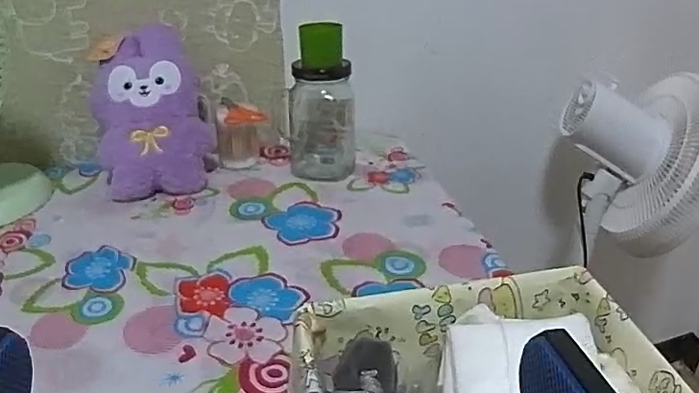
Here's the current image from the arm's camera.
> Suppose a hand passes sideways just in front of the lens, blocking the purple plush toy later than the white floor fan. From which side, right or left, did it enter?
Right.
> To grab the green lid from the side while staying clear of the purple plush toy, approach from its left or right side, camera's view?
Right.
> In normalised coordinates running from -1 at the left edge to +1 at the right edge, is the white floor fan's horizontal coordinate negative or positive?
Positive.
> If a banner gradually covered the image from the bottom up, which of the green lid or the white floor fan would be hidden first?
The white floor fan.
